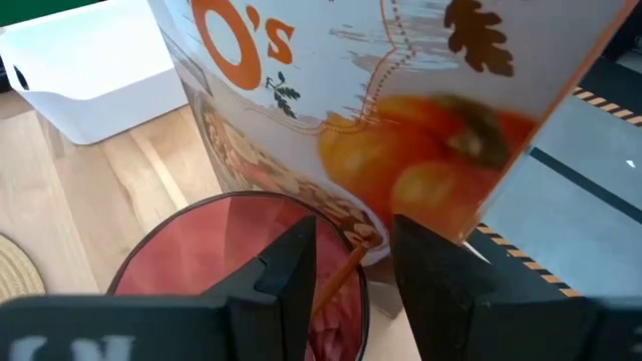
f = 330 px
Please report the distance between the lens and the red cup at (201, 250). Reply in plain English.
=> As far as I can tell, the red cup at (201, 250) is 12.8 centimetres from the camera.
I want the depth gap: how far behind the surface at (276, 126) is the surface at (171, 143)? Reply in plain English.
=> From the camera, the surface at (171, 143) is more distant than the surface at (276, 126) by 23.3 centimetres.
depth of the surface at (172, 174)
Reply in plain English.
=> Along the camera's viewing axis, the surface at (172, 174) is 33.7 centimetres out.
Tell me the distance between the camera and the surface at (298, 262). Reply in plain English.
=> The surface at (298, 262) sits 7.3 centimetres from the camera.
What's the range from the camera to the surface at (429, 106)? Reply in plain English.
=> From the viewpoint of this photo, the surface at (429, 106) is 8.1 centimetres away.
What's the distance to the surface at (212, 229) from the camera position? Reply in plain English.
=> The distance between the lens and the surface at (212, 229) is 13.1 centimetres.
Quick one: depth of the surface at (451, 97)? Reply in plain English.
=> In this image, the depth of the surface at (451, 97) is roughly 7.5 centimetres.
